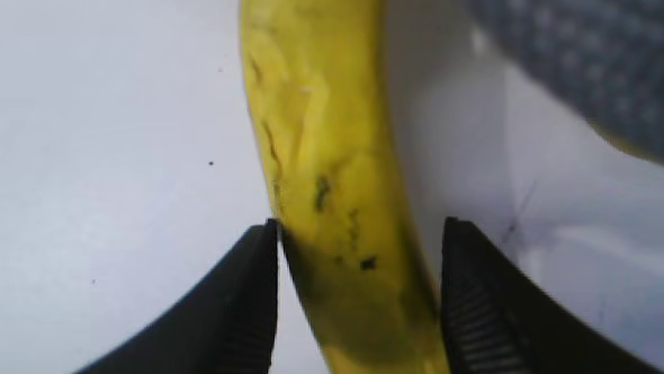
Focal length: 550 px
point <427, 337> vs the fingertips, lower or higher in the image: lower
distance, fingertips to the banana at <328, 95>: 4 centimetres
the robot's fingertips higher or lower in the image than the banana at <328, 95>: lower
